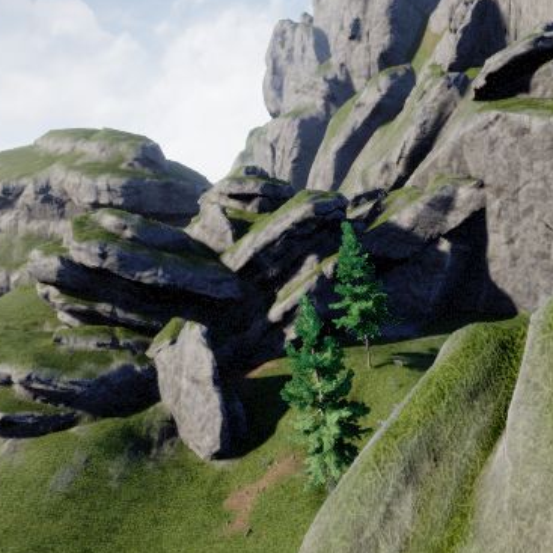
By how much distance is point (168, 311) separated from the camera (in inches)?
1704

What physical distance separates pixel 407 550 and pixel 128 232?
3965 cm

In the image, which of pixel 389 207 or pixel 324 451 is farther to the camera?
pixel 389 207

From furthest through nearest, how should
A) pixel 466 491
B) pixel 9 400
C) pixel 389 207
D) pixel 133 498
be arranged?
pixel 389 207 > pixel 9 400 > pixel 133 498 > pixel 466 491

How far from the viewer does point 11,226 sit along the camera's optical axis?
218 ft

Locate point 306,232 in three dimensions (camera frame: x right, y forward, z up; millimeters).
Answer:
(2508, 40985, 3949)

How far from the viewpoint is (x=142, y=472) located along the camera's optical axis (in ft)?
110

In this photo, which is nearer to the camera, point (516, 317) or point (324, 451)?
point (324, 451)

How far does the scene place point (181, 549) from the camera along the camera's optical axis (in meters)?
27.6

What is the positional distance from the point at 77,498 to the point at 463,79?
186ft

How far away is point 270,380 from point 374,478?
34.5 m

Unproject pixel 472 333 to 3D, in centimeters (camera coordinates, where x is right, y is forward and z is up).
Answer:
(238, 610, -65)

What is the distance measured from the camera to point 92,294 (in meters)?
42.5

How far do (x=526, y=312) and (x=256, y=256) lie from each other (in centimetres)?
2364

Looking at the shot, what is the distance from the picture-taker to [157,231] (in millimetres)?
42859

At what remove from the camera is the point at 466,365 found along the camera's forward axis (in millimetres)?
5714

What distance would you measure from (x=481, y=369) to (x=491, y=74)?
144 ft

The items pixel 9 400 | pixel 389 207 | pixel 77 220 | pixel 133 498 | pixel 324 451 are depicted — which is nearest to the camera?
pixel 324 451

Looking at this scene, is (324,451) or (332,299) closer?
(324,451)

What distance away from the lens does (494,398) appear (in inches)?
215

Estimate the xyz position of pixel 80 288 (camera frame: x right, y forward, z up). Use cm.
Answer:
(-1710, 4213, -80)

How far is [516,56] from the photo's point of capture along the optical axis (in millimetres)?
39926

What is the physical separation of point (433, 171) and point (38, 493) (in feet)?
138
